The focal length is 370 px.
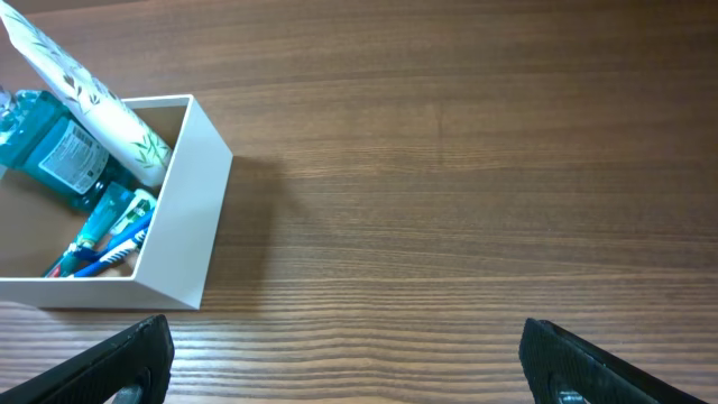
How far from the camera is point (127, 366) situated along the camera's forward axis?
75 millimetres

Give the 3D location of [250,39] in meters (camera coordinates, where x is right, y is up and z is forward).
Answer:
(-0.158, 0.242, 0.545)

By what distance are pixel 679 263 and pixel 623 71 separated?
0.246m

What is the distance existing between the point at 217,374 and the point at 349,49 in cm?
42.9

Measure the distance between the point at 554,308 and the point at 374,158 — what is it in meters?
0.233

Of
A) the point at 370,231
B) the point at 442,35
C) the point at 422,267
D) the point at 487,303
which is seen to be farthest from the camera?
the point at 442,35

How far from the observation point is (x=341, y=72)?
19.33 inches

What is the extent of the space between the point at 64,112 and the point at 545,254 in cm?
48.7

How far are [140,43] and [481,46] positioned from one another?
518 millimetres

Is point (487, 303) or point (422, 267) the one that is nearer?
point (487, 303)

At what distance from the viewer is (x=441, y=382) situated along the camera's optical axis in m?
0.304

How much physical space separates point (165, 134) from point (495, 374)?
0.400m

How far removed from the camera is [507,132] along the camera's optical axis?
16.39 inches

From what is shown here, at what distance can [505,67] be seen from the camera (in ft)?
1.524

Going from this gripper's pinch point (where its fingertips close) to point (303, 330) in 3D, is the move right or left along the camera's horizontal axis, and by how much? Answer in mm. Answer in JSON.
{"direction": "left", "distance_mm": 48}

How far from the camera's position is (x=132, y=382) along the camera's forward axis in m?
0.078

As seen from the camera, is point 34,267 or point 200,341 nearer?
point 200,341

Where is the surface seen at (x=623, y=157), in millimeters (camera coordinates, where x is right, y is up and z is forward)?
(286, 46, 386)

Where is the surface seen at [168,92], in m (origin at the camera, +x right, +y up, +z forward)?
(-0.263, 0.152, 0.509)

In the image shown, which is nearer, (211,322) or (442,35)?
(211,322)

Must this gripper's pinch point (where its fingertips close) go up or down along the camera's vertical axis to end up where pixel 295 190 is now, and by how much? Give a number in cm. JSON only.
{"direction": "up", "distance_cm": 4.7}

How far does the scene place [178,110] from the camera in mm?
367

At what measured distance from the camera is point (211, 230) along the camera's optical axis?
1.254 ft

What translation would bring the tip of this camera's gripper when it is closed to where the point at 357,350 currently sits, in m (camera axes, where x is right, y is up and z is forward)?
(0.002, -0.098, 0.228)

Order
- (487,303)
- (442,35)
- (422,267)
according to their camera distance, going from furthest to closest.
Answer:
(442,35), (422,267), (487,303)

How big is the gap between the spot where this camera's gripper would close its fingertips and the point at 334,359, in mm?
250

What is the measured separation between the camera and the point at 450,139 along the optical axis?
0.420m
